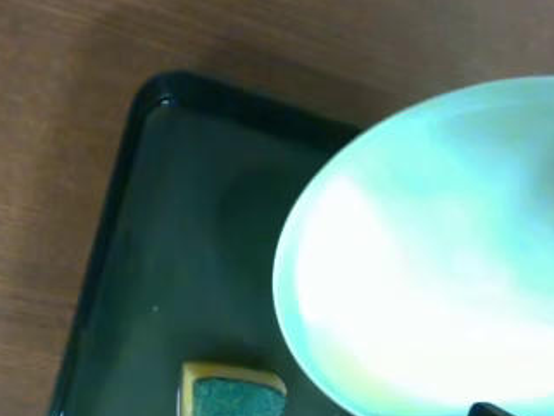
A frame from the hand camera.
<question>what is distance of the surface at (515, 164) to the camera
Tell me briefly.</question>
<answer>Maybe 228 millimetres.</answer>
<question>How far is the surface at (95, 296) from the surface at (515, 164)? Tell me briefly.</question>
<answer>Somewhere around 210 millimetres.</answer>
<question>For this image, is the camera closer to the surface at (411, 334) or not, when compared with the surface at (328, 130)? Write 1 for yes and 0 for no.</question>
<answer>1</answer>
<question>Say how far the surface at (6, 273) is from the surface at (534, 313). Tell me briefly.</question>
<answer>It's about 261 millimetres.</answer>
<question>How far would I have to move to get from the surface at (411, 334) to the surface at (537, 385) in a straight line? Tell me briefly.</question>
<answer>It comes to 66 millimetres.</answer>
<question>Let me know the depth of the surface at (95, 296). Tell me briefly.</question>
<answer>Maybe 295 millimetres.</answer>
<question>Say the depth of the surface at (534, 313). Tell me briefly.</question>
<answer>267 millimetres or so.</answer>
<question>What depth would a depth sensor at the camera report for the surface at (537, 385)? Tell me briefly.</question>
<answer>Somewhere near 280 millimetres.</answer>
